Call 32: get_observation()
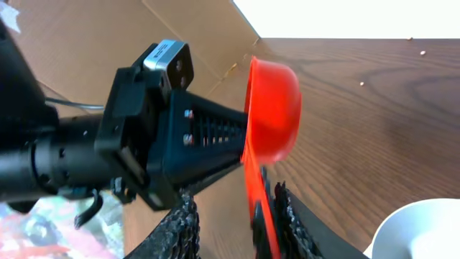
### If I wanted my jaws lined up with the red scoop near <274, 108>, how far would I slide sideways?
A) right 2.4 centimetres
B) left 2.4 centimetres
A

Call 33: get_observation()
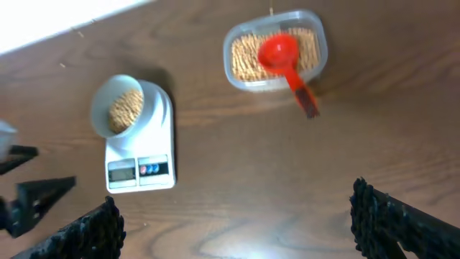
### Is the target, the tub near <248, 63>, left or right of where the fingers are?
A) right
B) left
A

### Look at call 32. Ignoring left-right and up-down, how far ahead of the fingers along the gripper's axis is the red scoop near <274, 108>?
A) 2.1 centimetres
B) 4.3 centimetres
B

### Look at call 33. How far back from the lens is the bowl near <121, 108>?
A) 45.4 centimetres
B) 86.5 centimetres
A

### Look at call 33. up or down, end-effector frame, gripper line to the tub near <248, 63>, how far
Up 0.6 centimetres.

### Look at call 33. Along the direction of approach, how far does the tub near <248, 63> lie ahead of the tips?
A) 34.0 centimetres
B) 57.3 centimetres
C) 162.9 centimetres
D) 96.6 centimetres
A

